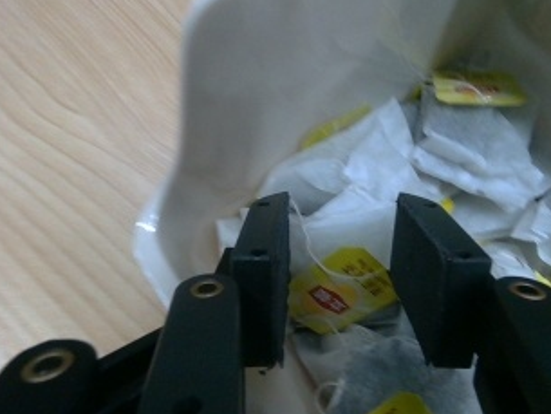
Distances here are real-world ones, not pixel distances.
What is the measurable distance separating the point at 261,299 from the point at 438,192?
77mm

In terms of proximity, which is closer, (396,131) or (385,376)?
(385,376)

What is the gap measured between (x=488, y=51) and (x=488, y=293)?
11.3cm

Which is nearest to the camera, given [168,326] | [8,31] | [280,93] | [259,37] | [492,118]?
[168,326]

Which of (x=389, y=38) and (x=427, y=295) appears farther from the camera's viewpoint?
(x=389, y=38)

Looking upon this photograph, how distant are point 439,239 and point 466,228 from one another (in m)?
0.06

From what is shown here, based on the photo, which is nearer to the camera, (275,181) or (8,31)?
(275,181)

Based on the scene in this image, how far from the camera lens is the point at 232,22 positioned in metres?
0.07

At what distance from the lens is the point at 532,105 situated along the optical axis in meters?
0.13

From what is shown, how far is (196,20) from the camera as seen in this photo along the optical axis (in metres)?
0.07

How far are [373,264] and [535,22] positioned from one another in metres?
0.10

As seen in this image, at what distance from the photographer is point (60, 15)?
0.683 feet

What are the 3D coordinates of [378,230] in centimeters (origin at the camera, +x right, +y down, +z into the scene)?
(2.6, 0.6, 9.7)

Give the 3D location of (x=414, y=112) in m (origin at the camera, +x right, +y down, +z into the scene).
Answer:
(0.049, -0.033, 0.135)

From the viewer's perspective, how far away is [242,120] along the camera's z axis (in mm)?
101

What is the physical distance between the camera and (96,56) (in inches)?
7.86

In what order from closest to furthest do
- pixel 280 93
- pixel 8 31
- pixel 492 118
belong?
pixel 280 93 < pixel 492 118 < pixel 8 31

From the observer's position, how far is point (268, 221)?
8.7 centimetres

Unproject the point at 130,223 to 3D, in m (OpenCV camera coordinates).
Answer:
(-0.057, 0.007, 0.161)

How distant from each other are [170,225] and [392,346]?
0.07 meters

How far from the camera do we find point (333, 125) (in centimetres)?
12.6

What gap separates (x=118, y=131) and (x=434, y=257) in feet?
0.51

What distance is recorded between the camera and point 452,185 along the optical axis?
12.3 cm
